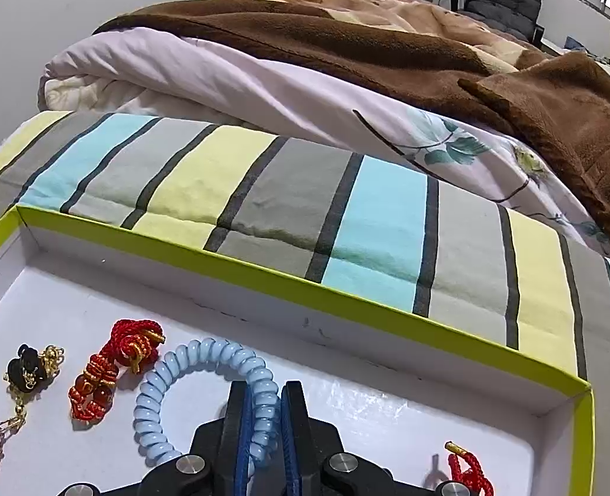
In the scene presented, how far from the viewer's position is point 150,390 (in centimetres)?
11.5

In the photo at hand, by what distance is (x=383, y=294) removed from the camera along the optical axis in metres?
0.16

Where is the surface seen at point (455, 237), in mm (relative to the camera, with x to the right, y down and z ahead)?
(84, -8, 189)

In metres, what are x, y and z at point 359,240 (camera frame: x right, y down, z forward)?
(0.027, -0.004, 0.177)

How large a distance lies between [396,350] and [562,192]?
1.091 feet

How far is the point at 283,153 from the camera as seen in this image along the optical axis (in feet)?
0.73

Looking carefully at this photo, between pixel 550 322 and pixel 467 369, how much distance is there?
0.08 meters

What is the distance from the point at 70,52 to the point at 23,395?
0.60 metres

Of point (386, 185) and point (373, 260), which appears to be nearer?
point (373, 260)

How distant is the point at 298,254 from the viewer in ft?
0.56

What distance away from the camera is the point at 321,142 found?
0.38 m

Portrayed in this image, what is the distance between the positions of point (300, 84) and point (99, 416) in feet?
1.25

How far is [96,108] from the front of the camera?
47.2 cm

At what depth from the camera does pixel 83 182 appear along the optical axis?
0.20m

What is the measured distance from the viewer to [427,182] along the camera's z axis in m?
0.22

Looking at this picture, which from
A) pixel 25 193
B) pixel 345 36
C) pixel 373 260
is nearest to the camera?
pixel 373 260

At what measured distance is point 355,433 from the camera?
11.7cm

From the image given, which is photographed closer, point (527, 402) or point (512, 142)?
point (527, 402)

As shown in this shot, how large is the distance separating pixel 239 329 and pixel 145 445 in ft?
0.19

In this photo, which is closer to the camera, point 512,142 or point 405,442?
point 405,442

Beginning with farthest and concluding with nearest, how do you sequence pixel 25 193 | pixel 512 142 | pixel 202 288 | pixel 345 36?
pixel 345 36 → pixel 512 142 → pixel 25 193 → pixel 202 288

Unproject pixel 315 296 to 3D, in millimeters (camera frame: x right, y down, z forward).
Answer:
(3, 16, 123)

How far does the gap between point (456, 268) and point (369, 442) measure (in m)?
0.10
